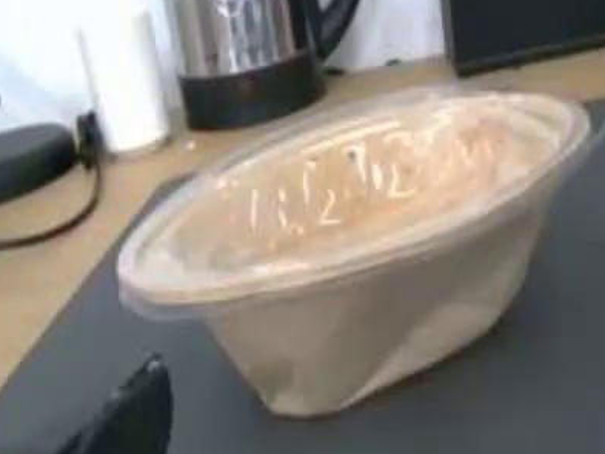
Question: Tell me which of the point at 85,165 and the point at 425,305 sits nearer to the lens.
(A) the point at 85,165 (B) the point at 425,305
Answer: (B) the point at 425,305

Question: Is it the point at 85,337 or the point at 521,128 that's closer to the camera?
(A) the point at 521,128 (B) the point at 85,337
Answer: (A) the point at 521,128

Question: the point at 200,362 further than 90 cm from cam
(A) Yes (B) No
Answer: (B) No

Question: what is distance of the point at 282,0 to the camera
(A) 75.8 cm (B) 43.3 cm
Answer: (A) 75.8 cm

Question: What's the depth of the point at 525,287 in this frame?
(A) 8.4 cm (B) 17.4 cm (C) 36.2 cm (D) 75.2 cm
Answer: (C) 36.2 cm

